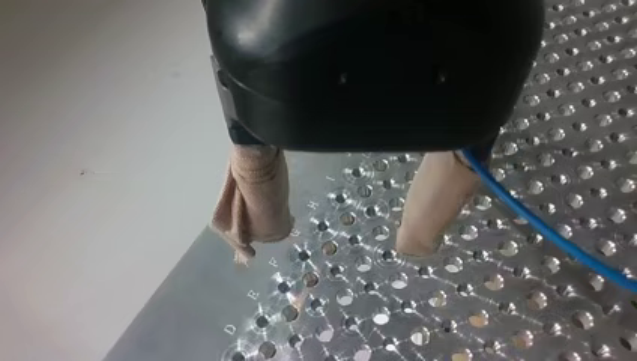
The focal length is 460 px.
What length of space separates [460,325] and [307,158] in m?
0.129

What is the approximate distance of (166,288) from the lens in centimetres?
24.6

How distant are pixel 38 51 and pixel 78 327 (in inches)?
42.06

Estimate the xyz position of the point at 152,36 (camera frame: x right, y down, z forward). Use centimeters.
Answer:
(-57.3, -52.8, 153.3)

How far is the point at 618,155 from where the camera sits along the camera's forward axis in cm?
24.8

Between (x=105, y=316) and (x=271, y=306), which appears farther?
(x=105, y=316)

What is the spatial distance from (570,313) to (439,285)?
0.191 ft

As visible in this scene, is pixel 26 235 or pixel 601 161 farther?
pixel 26 235

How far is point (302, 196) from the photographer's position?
26.5cm

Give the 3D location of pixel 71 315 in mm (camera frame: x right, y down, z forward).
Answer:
(-565, 269, 1025)

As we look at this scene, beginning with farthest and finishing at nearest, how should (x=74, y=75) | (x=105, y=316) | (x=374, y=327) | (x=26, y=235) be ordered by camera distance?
(x=74, y=75)
(x=26, y=235)
(x=105, y=316)
(x=374, y=327)

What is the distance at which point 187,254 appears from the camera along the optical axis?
0.255 meters

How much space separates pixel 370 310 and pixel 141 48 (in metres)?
1.520

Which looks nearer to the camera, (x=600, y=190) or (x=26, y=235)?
(x=600, y=190)

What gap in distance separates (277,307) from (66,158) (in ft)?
4.161

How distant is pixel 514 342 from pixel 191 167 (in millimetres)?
1090

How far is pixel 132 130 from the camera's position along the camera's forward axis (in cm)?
130.3

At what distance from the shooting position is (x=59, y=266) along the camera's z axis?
1092 millimetres

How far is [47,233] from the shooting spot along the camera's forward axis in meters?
1.149

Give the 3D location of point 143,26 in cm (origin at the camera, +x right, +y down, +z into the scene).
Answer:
(-61.9, -57.8, 157.3)

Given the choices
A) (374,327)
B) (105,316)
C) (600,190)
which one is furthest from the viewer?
(105,316)

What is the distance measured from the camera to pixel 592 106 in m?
0.269

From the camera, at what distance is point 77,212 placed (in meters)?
1.171
